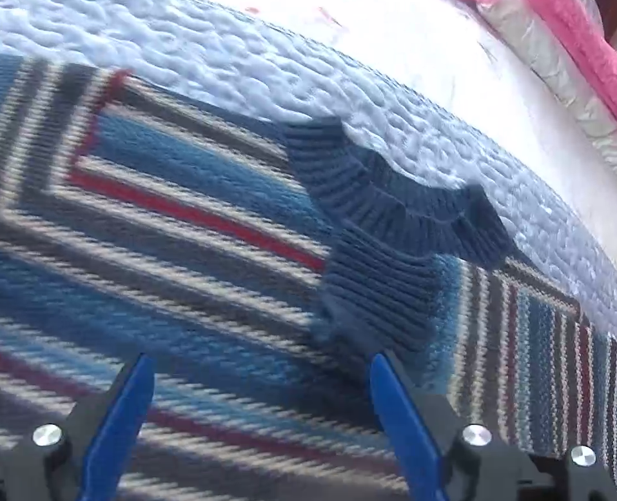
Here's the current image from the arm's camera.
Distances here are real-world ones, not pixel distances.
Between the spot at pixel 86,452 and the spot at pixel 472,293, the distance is 241 millimeters.
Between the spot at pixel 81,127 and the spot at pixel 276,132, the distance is 121 millimeters.
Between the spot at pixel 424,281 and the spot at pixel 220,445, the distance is 154 millimeters.
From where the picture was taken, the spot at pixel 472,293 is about 248 millimeters away.
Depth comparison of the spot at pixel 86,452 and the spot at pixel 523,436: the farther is the spot at pixel 523,436.
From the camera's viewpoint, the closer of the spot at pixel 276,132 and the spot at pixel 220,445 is the spot at pixel 220,445.
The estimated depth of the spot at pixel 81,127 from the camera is 188 millimeters.
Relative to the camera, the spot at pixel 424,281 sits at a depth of 239 millimeters.
